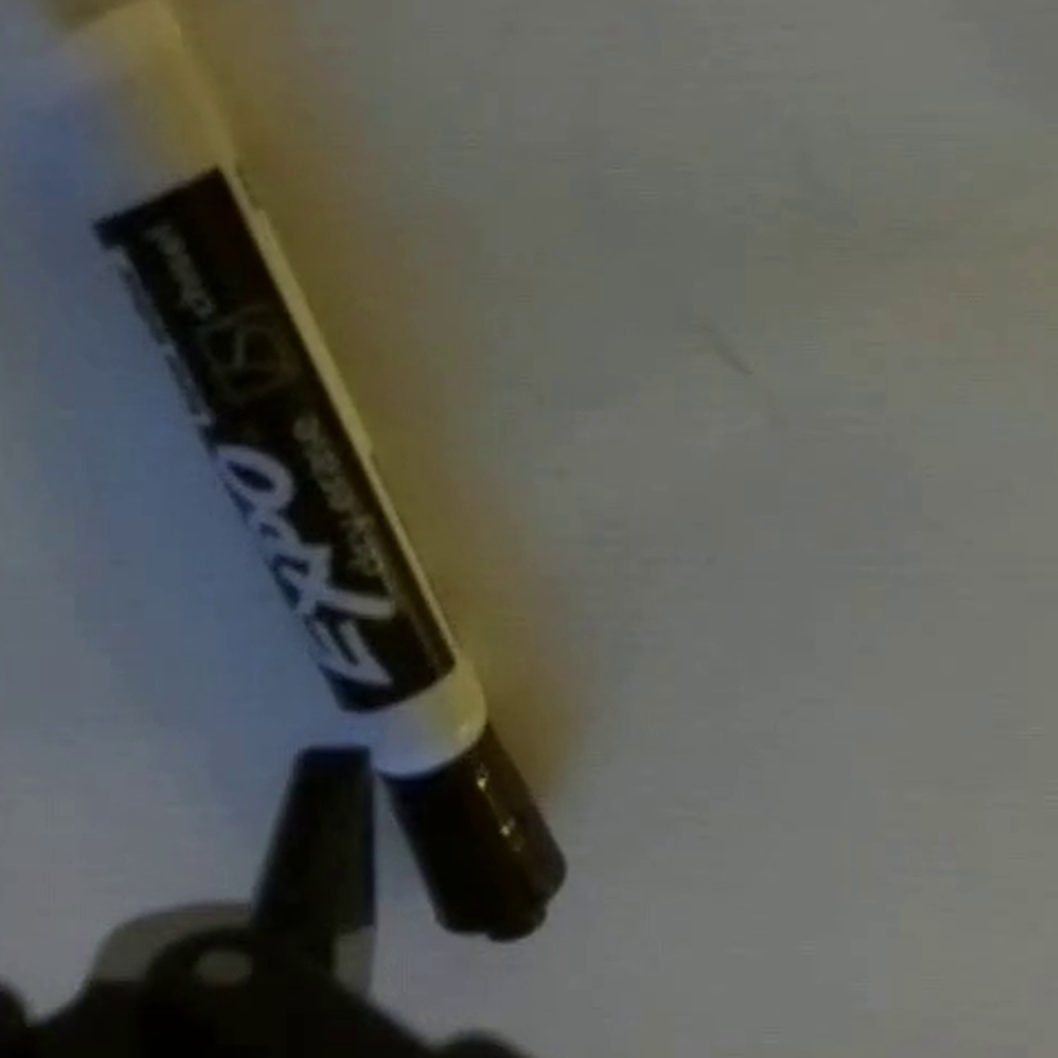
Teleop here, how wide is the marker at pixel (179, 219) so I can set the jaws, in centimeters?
1.6 cm
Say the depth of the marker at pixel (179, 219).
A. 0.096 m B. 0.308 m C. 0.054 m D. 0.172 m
D.
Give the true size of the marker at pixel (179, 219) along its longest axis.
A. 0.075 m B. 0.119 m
B.
